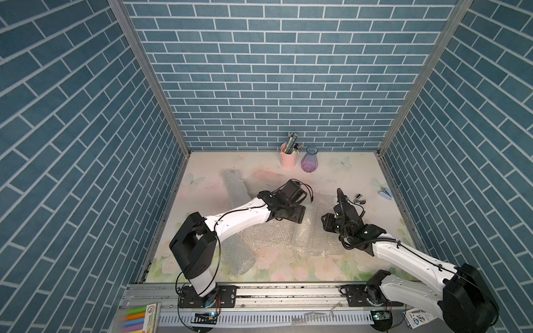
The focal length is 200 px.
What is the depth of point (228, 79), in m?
0.932
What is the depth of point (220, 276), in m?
0.806
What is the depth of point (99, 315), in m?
0.648
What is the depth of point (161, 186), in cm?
101.0
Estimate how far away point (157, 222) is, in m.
0.981
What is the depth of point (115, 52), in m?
0.730
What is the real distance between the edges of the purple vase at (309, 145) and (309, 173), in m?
0.155
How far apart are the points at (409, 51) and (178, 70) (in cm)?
98.1
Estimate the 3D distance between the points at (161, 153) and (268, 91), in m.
0.603
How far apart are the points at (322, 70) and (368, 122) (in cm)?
40.8
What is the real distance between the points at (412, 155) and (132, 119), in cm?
125.3
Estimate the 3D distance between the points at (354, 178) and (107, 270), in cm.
111.8
